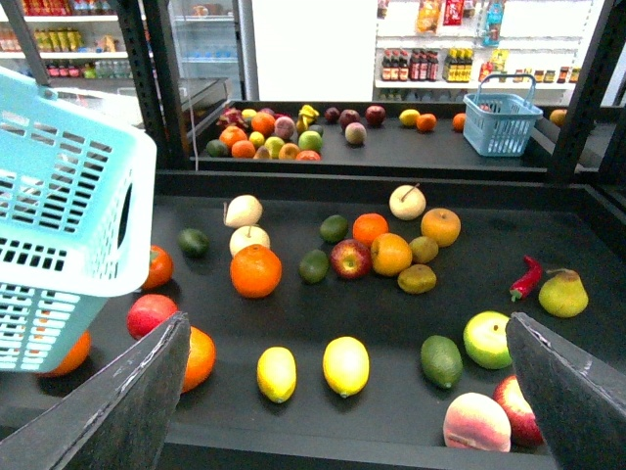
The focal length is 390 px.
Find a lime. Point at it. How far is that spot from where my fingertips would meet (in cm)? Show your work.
Where the fingertips would meet: pixel (343, 327), depth ≈ 10.0 cm
Lime: pixel (313, 265), depth ≈ 77.2 cm
Forward = object depth − fingertip depth = 77.2 − 10.0 = 67.2 cm
Right of the fingertips ≈ -0.7 cm
Down from the fingertips ≈ 2.9 cm
Total distance = √(forward² + right² + down²) = √(67.2² + (-0.7)² + 2.9²) = 67.3 cm
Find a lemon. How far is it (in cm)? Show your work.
Pixel: (276, 373)
Edges: (276, 347), (276, 403)
Apparent size = 403 − 347 = 56 px
Physical size ≈ 8.0 cm
Depth = focal length × physical size / apparent size = 390 × 8.0 / 56 = 55.7 cm
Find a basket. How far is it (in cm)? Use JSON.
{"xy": [59, 196], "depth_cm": 54.4}
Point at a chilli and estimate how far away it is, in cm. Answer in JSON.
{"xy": [526, 276], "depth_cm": 76.4}
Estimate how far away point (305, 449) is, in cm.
43.9
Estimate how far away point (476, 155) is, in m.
1.467
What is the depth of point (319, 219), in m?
1.000
